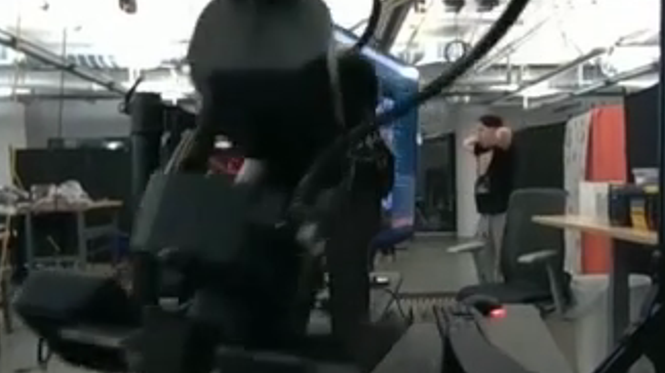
- Depth to point (171,142), please. Use a full sentence.
- Along the camera's viewing axis, point (171,142) is 1.24 m out.
- Any idea how far point (89,72) is from point (171,142)? Use a full sentence.
- The distance separating point (89,72) and point (171,142) is roughly 4.47 m.
- Straight-line distance, point (152,234) to point (261,197)? Use a full sentence.
- The actual distance between point (152,234) and point (261,197) is close to 0.04 m.
- Camera-to-point (152,234) range? Use a full sentence.
- The depth of point (152,234) is 0.25 m.
- quick check: point (89,72) or point (512,347) closer to cam? Use a full sentence.
- In the comparison between point (89,72) and point (512,347), the closer to the camera is point (512,347).
